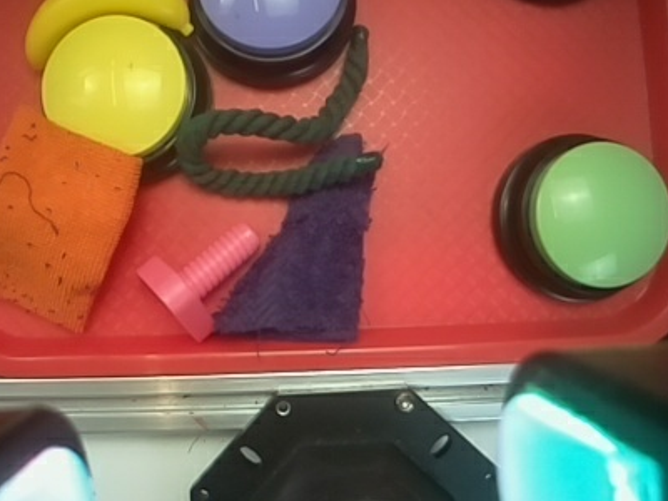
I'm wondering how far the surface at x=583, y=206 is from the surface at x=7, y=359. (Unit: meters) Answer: That's roughly 0.292m.
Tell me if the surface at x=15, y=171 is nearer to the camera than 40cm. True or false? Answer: true
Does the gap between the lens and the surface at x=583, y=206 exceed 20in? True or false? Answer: false
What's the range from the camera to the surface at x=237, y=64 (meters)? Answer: I'd estimate 0.272m.
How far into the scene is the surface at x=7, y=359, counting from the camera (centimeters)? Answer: It's about 26.6cm away.
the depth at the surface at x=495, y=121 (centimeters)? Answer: 29.2cm from the camera.
